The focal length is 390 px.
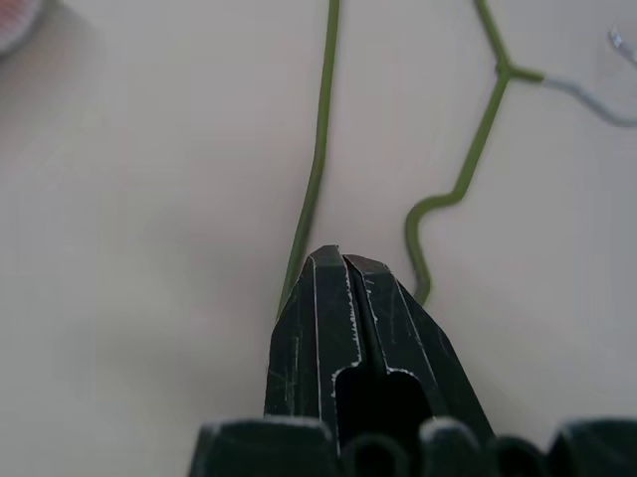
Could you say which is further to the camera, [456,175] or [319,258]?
[456,175]

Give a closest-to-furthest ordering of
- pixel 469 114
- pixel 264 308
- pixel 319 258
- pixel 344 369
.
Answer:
pixel 344 369 < pixel 319 258 < pixel 264 308 < pixel 469 114

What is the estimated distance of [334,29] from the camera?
16.3 cm

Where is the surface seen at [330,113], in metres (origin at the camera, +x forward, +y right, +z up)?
(0.148, 0.006, 0.045)

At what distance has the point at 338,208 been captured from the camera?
0.134 m

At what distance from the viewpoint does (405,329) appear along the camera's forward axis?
64 mm

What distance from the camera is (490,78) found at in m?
0.171

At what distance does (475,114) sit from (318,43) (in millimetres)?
70

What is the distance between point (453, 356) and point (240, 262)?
74 millimetres

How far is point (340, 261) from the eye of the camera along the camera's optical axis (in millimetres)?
78

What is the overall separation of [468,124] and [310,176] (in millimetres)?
72

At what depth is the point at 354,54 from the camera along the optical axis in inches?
6.31

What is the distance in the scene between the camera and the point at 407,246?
134 mm

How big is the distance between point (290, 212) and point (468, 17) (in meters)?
0.132

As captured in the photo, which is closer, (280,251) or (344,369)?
(344,369)

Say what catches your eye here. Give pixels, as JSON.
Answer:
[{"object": "wire hanger", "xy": [318, 150]}]

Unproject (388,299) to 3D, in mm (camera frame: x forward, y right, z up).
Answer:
(69, 13, -11)

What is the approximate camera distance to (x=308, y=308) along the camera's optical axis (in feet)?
0.220
